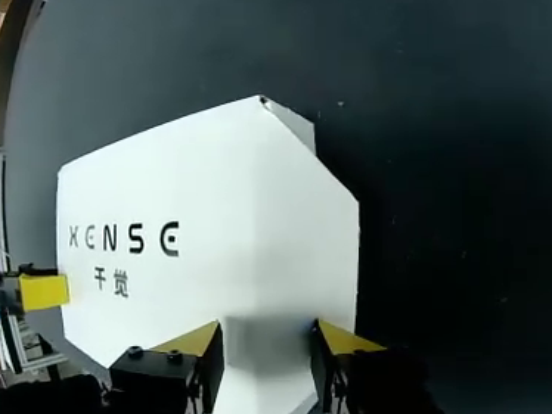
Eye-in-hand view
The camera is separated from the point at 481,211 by 10.4 cm.
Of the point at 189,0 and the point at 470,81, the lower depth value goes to the point at 470,81.
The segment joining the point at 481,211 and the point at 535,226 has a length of 2.5 cm.
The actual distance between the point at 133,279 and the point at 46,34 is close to 57.3 cm.
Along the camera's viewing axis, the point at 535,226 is 9.2 cm out.
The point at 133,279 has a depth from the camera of 14.5 cm.
